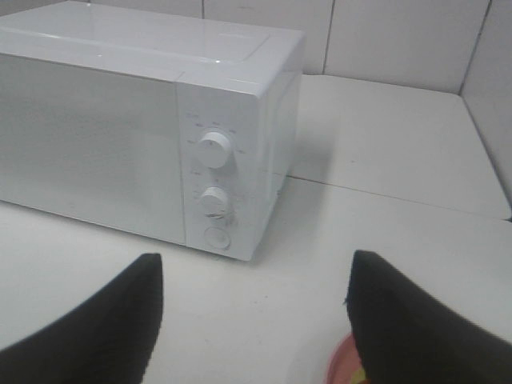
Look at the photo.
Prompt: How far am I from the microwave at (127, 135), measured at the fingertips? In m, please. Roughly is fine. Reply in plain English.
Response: The distance from the fingertips to the microwave at (127, 135) is 0.40m.

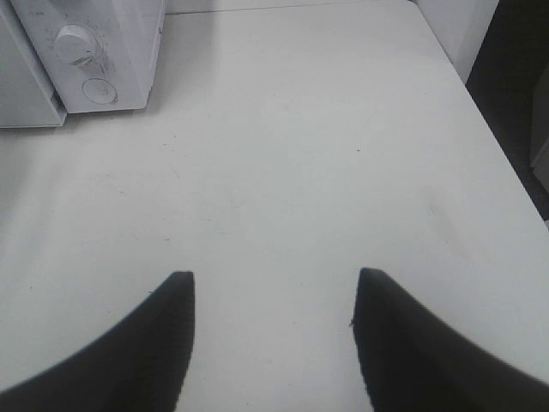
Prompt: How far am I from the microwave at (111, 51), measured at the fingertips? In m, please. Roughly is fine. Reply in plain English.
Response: The distance from the fingertips to the microwave at (111, 51) is 0.41m.

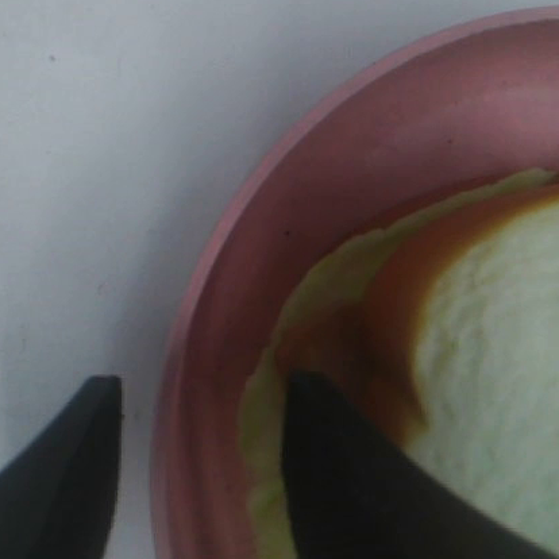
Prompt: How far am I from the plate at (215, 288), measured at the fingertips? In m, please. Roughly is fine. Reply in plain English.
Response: The distance from the fingertips to the plate at (215, 288) is 0.04m.

